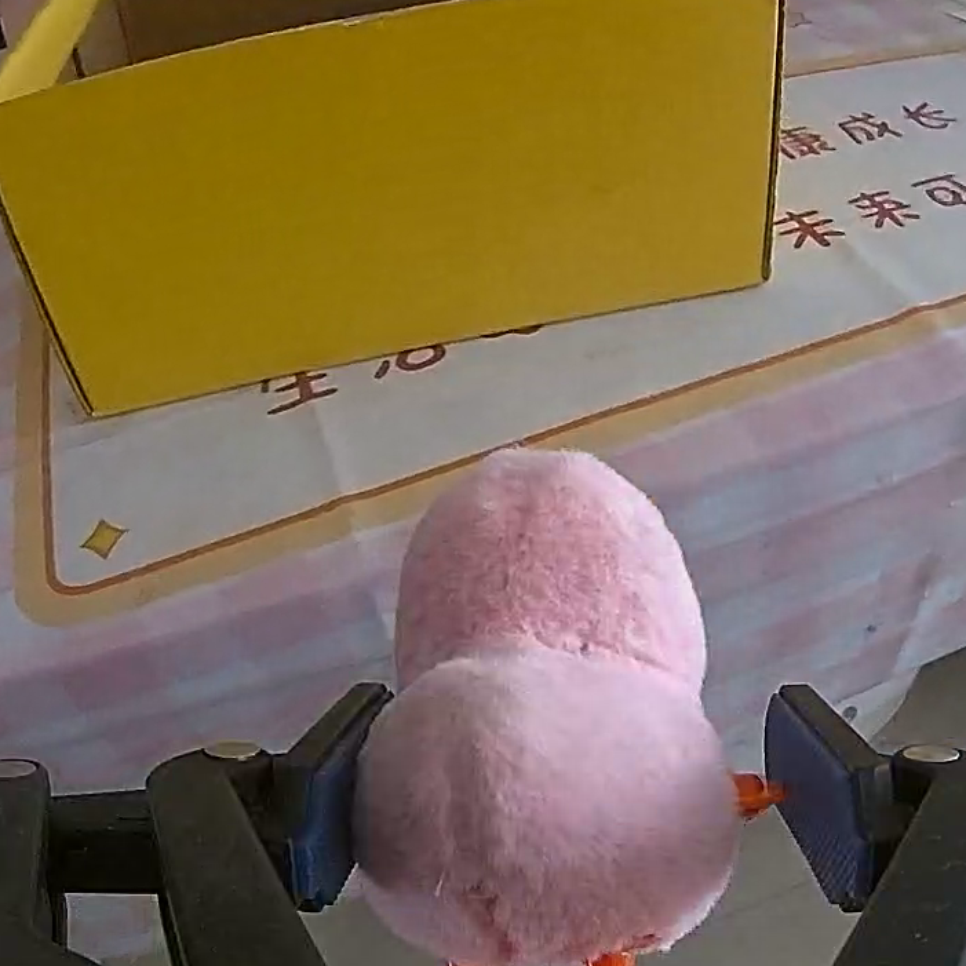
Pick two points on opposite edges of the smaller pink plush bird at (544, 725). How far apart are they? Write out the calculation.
Real size ~ 3.7 cm
Opposite edges: (397, 695), (723, 762)
Apparent size = sqrt((723 - 397)**2 + (762 - 695)**2) = 333 px
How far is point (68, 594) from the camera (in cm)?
27.2
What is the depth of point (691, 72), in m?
0.292
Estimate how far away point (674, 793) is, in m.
0.105
